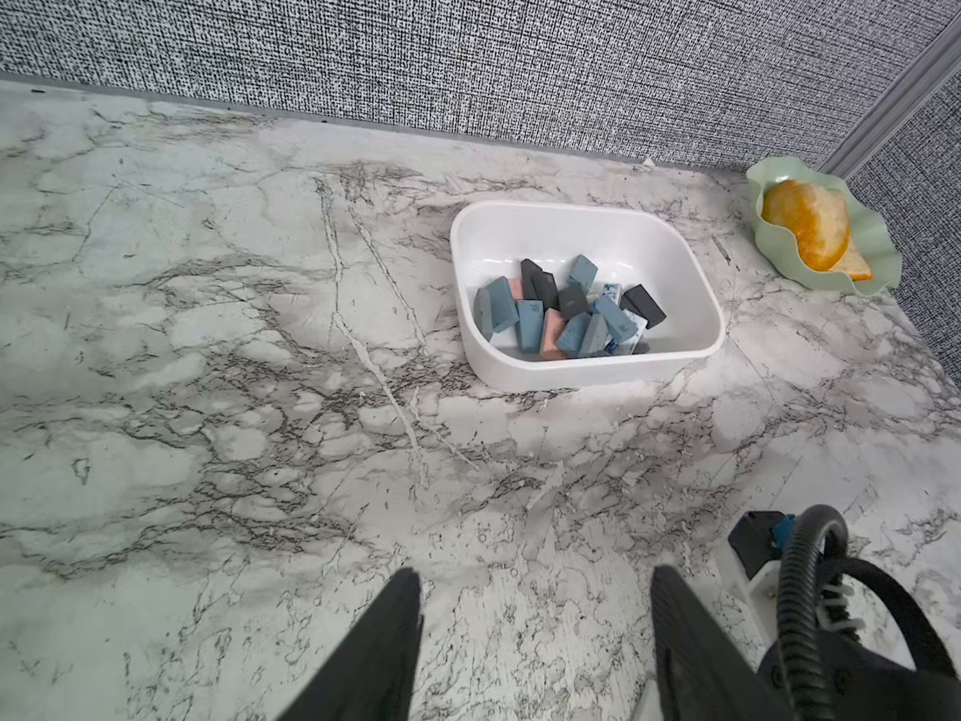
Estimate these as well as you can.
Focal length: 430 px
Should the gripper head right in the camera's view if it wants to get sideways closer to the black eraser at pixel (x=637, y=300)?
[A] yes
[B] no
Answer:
[A] yes
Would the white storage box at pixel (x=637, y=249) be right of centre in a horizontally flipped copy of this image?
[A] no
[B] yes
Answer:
[A] no
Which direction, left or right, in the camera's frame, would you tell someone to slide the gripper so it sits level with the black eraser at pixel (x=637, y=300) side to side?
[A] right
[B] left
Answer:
[A] right
